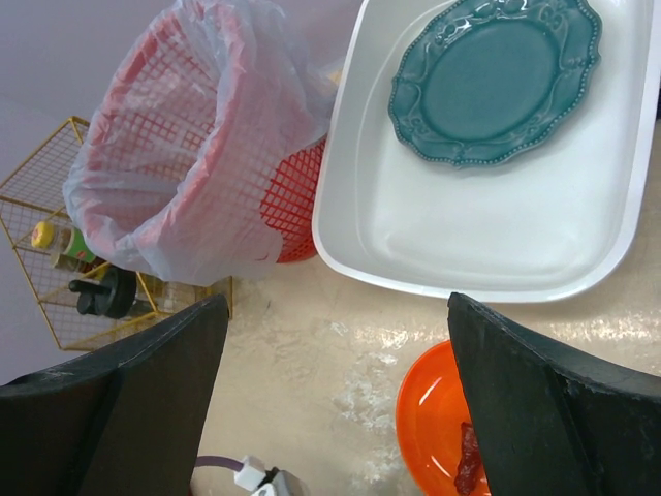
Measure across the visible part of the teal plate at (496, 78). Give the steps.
True size ≈ 20.0 cm
Edge pixels: (392, 83), (588, 83)
Size in the image = 588 - 392 = 196 px
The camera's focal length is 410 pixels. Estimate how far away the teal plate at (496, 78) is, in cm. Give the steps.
Distance from the camera = focal length * true size / size in the image = 410 * 20.0 / 196 = 41.8 cm
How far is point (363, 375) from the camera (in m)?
0.433
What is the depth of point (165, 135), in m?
0.485
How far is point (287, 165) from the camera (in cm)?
38.3
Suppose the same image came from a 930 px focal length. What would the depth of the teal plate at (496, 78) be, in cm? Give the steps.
Distance from the camera = focal length * true size / size in the image = 930 * 20.0 / 196 = 94.9 cm
